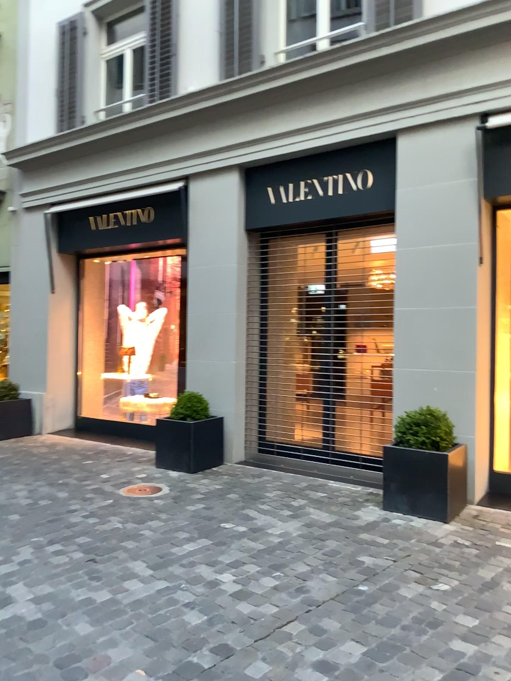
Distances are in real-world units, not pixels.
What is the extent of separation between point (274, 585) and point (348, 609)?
44 cm

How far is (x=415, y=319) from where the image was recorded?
484 cm

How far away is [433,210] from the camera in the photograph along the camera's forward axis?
4.77 metres

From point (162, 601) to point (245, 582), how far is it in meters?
0.46

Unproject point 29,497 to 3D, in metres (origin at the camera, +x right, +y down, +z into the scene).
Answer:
(-1.85, 1.35, 4.67)

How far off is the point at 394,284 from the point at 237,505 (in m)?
2.30

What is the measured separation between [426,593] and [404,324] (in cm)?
246

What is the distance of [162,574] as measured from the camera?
10.3 feet

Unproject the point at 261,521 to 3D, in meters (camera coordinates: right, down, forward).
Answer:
(0.05, 1.36, 4.08)

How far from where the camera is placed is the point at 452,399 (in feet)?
15.4

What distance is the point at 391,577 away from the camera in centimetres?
312

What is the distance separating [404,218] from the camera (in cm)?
491

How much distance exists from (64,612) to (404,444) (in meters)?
2.66

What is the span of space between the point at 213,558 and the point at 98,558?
0.68 metres

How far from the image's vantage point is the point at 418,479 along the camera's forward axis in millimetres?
4234

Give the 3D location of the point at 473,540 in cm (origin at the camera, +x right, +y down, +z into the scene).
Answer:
(142, 134, 366)

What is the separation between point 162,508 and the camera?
4.40 metres

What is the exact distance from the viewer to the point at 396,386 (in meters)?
4.97
